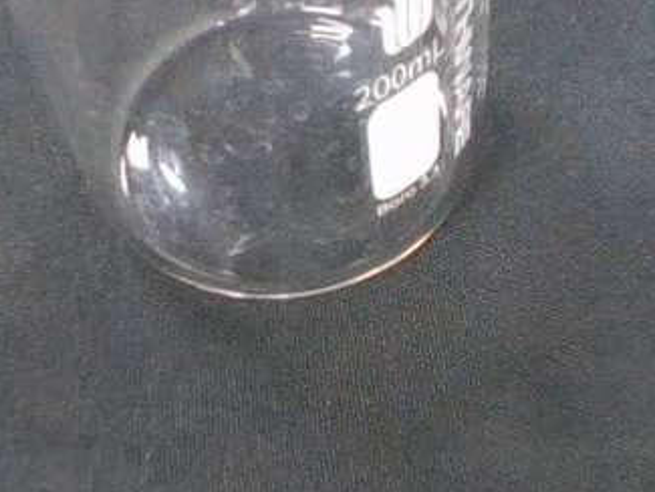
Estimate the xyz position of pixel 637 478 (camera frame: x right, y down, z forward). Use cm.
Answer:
(4.2, 3.2, 17.0)

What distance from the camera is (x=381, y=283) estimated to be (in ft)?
0.619

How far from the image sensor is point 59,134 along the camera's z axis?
8.31 inches

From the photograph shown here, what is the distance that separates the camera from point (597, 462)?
172mm

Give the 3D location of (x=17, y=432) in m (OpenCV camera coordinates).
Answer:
(-0.046, 0.028, 0.181)

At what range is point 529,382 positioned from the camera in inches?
7.04

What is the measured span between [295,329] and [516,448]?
0.037 meters

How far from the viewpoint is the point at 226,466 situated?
0.577 feet

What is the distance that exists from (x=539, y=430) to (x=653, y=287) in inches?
1.15

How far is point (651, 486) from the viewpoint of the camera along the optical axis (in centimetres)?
16.9

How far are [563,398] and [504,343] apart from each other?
0.012 m

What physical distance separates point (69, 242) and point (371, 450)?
0.062 metres

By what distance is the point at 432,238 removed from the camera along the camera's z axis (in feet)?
0.630

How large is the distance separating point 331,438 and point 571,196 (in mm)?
55

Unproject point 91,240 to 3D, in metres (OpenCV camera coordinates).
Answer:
(-0.038, -0.001, 0.199)

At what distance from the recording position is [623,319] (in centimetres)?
18.3

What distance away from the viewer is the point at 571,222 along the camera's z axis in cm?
19.2
